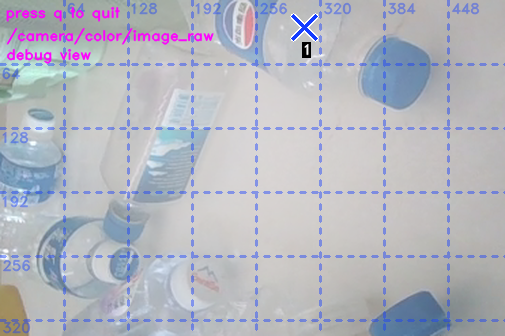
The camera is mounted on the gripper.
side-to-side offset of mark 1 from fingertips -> 7 millimeters to the right.
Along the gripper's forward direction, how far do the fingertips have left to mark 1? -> About 174 millimeters.
